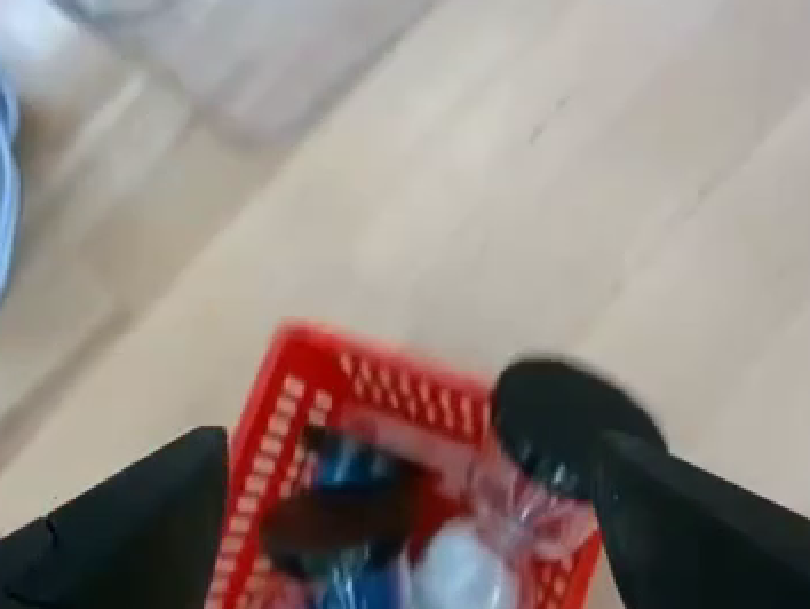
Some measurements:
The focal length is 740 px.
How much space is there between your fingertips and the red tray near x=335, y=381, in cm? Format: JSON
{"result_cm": 14.8}
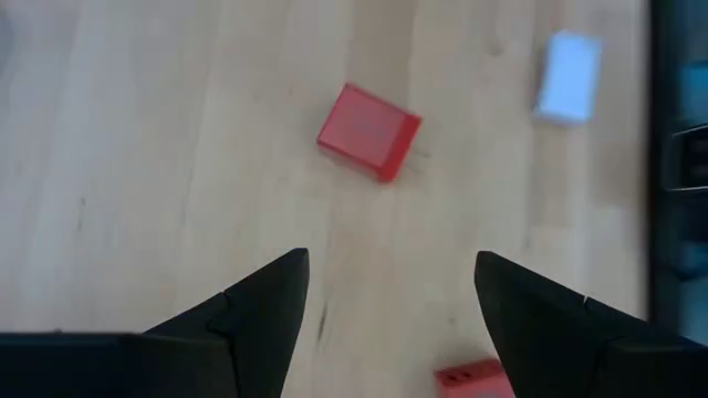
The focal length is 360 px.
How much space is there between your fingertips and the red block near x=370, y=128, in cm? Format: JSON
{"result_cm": 13.7}
